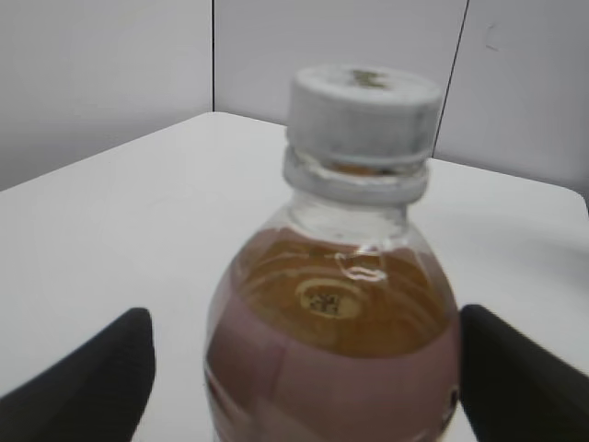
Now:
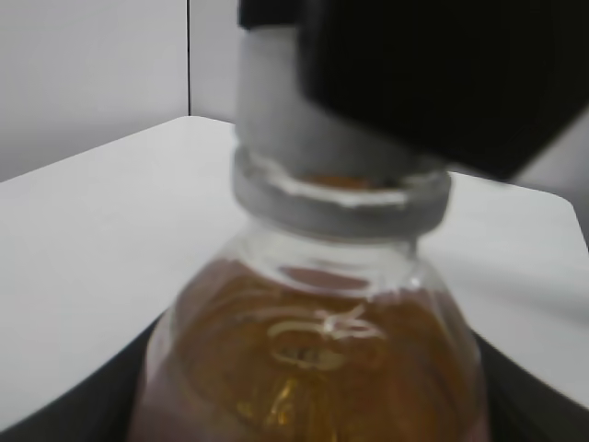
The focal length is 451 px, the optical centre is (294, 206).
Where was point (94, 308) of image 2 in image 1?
[137, 283]
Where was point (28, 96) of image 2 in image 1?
[69, 93]
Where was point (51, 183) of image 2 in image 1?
[91, 174]
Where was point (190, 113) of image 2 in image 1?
[214, 109]
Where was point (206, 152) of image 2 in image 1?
[230, 146]
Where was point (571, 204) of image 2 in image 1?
[579, 197]
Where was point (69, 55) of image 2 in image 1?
[105, 56]
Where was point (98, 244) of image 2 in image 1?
[137, 228]
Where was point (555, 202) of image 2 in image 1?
[563, 195]
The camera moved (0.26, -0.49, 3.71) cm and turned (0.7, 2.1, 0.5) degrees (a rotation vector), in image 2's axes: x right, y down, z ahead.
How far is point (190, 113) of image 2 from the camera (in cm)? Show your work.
Match in image 1: (214, 109)
Lens distortion: small
Corrected for the turn = (214, 109) rotated by (-0.7, -2.1, -0.5) degrees = (196, 115)
Parallax in x = 196 - 190 = 6 px, too small to triangulate
Depth ≈ 77.8 cm
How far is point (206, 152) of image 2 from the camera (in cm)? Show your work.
Match in image 1: (230, 146)
Lens distortion: small
Corrected for the turn = (230, 146) rotated by (-0.7, -2.1, -0.5) degrees = (213, 152)
Parallax in x = 213 - 206 = 7 px, too small to triangulate
Depth ≈ 62.4 cm
